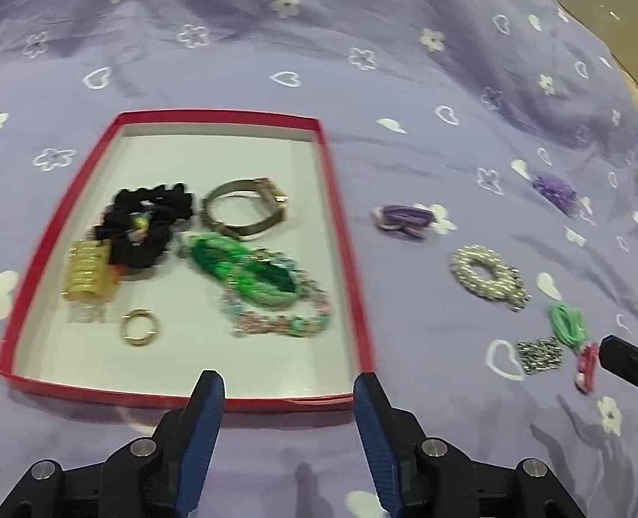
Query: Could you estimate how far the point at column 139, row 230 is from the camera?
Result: Estimated at 9.0 inches.
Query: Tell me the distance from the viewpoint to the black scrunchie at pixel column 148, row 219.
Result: That's 9.1 inches.
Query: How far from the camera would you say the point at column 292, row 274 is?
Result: Roughly 8.9 inches.
